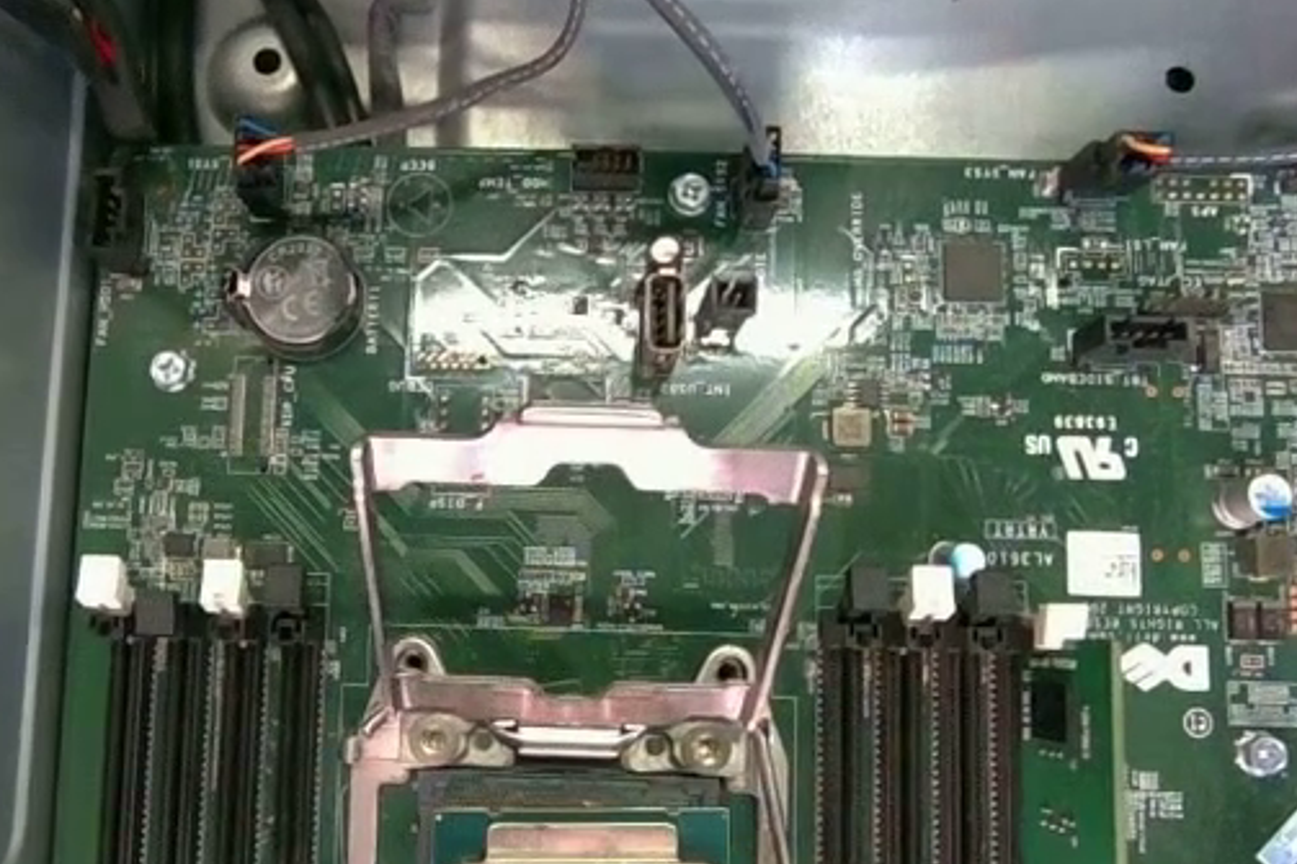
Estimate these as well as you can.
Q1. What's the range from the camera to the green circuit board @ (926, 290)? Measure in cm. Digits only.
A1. 18.6

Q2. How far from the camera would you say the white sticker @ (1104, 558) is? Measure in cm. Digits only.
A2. 18.0

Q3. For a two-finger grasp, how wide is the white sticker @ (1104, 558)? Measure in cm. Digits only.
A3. 1.3

